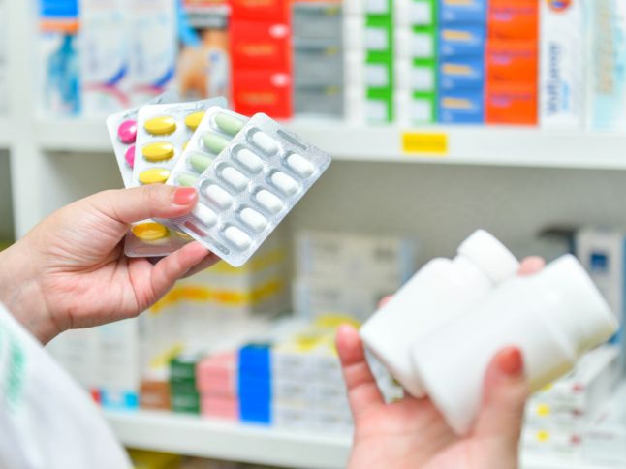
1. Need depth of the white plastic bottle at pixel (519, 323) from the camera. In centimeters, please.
97 centimeters
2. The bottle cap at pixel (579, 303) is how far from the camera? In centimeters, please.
96 centimeters
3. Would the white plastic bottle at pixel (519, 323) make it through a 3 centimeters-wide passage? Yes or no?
no
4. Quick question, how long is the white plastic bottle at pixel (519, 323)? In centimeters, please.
11 centimeters
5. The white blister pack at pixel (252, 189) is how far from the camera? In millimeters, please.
1160 millimeters
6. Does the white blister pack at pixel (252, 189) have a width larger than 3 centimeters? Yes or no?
yes
